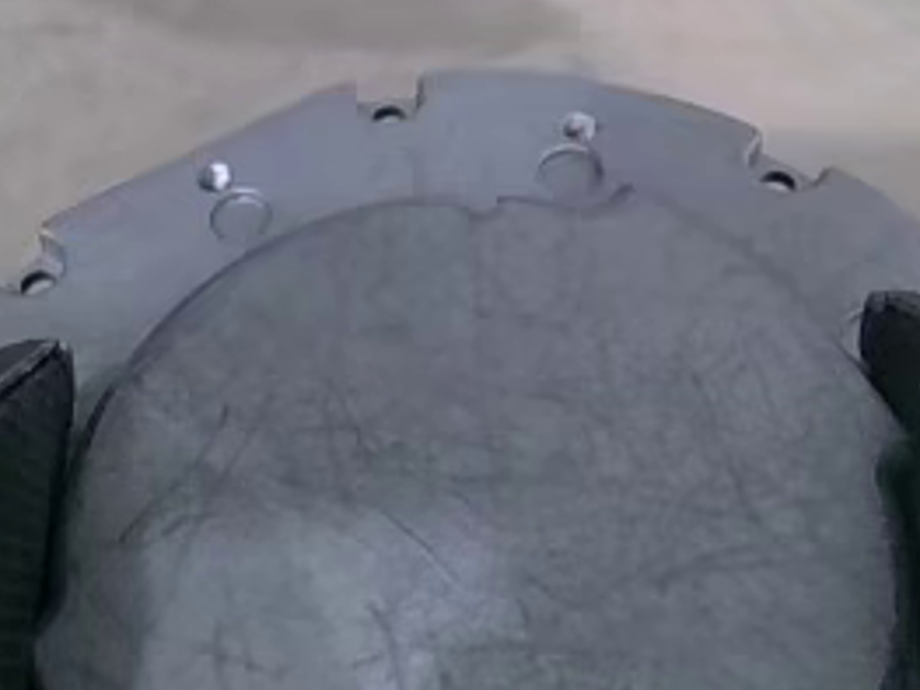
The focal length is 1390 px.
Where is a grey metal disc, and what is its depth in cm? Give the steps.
Location: (470, 646)
Endpoints: (61, 598), (893, 598)
Size in pixels = 893 - 61 = 832 px
True size ≈ 5.3 cm
Depth = focal length · true size / size in pixels = 1390 · 5.3 / 832 = 8.9 cm
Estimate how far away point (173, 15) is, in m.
0.158
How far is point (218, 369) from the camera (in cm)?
9.7
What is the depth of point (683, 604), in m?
0.085
